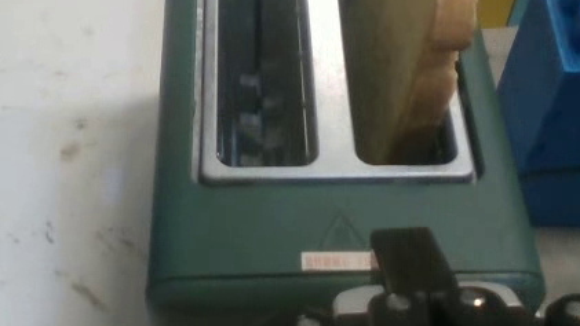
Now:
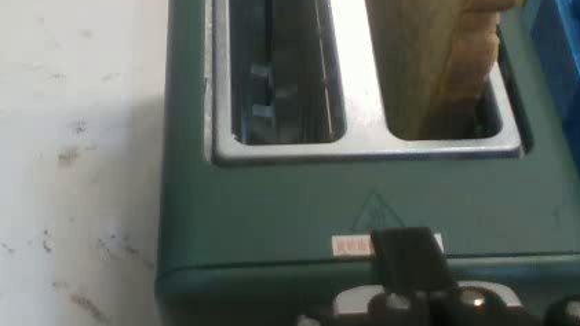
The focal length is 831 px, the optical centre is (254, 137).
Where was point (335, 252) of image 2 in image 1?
[304, 267]
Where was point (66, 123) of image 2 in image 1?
[68, 119]
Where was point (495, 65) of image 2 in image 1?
[454, 96]
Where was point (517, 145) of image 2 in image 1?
[470, 171]
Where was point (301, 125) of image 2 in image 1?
[284, 135]
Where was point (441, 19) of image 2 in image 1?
[408, 54]
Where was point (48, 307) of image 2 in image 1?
[50, 294]
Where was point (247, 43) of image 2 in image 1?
[237, 54]
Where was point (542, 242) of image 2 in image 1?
[485, 261]
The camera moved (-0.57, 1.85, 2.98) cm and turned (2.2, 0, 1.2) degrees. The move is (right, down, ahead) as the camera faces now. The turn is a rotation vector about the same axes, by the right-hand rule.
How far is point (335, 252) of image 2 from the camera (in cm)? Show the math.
Same point in image 1: (304, 267)
Lens distortion: small
With the camera's turn undone = (304, 267) rotated by (-2.2, 0, -1.2) degrees = (307, 299)
Disparity in y = 299 - 252 = 47 px
Pixels from centre = 299 - 137 = 162 px
Depth = (focal length × move down - pixels from centre × move ahead) / disparity = (831 × 1.85 - 162 × 2.98) / 47 = (1537.35 - 482.76) / 47 = 1054.59 / 47 = 22.4 cm
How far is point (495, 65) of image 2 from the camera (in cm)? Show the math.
Same point in image 1: (454, 96)
Lens distortion: small
With the camera's turn undone = (454, 96) rotated by (-2.2, 0, -1.2) degrees = (453, 124)
Disparity in y = 124 - 65 = 59 px
Pixels from centre = 124 - 137 = -13 px
Depth = (focal length × move down - pixels from centre × move ahead) / disparity = (831 × 1.85 - (-13) × 2.98) / 59 = (1537.35 - (-38.74)) / 59 = 1576.09 / 59 = 26.7 cm
